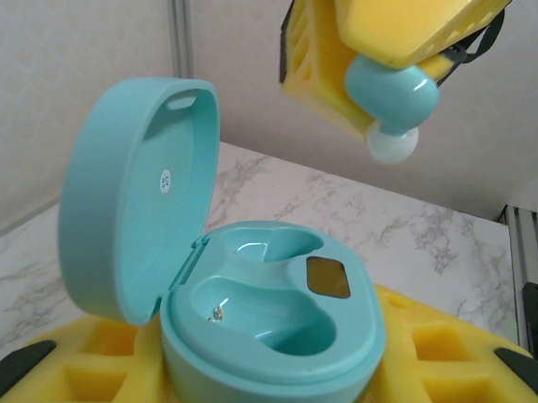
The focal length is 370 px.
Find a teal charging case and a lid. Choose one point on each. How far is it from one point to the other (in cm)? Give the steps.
Teal charging case: at (267, 304), depth ≈ 6.7 cm
Lid: at (138, 189), depth ≈ 6.6 cm
Gap in the image plane ≈ 3.2 cm
Depth gap = 6.7 - 6.6 = 0.1 cm
Total distance = √(gap in the image plane² + depth gap²) = √(3.2² + 0.1²) = 3.2 cm
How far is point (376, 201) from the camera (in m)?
0.67
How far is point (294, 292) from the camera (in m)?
0.07
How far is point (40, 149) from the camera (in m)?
0.60
